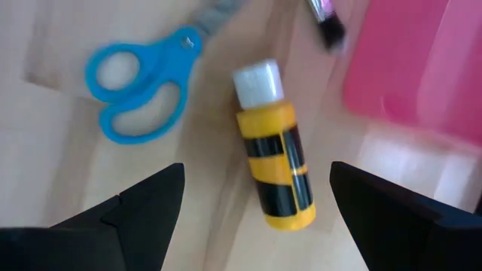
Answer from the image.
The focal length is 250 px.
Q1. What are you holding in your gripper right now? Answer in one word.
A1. Nothing

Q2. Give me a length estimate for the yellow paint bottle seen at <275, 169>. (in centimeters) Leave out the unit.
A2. 10.3

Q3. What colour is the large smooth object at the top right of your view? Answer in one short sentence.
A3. It is bright pink.

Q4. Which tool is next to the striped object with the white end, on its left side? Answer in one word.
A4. Scissors

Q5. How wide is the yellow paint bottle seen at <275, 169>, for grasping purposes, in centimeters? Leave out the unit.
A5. 3.3

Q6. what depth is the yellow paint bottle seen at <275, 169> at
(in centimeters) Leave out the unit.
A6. 14.4

